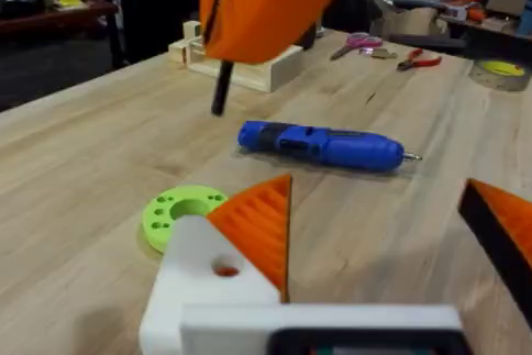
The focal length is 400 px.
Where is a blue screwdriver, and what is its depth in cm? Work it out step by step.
Pixel: (341, 147)
Edges: (238, 136), (421, 157)
Apparent span = sqrt((421 - 238)**2 + (157 - 136)**2) = 184 px
True span ~ 23.6 cm
Distance = focal length * true span / apparent span = 400 * 23.6 / 184 = 51.3 cm
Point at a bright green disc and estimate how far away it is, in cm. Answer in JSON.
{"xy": [191, 199], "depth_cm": 40.6}
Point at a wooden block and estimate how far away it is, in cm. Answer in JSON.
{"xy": [265, 76], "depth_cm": 66.7}
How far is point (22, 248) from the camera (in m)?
0.364
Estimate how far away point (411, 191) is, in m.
0.471
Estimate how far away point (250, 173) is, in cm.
48.3
